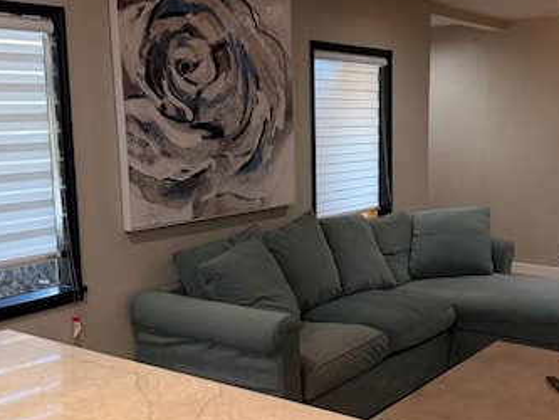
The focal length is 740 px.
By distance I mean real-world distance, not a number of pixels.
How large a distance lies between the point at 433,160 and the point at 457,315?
345 centimetres

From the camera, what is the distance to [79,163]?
320cm

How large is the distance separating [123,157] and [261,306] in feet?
2.96

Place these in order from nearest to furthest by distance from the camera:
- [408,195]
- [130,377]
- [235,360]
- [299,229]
[130,377], [235,360], [299,229], [408,195]

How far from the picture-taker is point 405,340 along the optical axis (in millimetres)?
3525

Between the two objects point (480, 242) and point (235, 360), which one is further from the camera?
point (480, 242)

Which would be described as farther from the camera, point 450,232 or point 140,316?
point 450,232

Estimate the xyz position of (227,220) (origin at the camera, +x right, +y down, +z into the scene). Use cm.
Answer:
(-27, 6, 395)

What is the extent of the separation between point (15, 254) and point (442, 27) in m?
5.02

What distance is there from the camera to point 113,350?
11.1ft

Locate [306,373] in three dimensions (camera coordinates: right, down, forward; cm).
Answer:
(11, 66, 299)

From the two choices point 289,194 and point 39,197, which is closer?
point 39,197

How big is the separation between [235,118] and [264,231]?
69 centimetres

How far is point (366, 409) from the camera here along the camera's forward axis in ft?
10.9

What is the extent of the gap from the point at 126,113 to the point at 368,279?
66.3 inches

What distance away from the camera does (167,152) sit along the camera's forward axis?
3.50 meters

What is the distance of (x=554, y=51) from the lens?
6.27 m

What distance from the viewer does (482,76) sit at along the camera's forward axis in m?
6.74

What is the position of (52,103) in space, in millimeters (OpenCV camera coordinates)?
(-916, -434, 3099)

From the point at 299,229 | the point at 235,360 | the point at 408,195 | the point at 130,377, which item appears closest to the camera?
the point at 130,377

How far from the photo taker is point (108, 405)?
139 cm

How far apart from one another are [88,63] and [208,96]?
67cm

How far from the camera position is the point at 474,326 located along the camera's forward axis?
154 inches
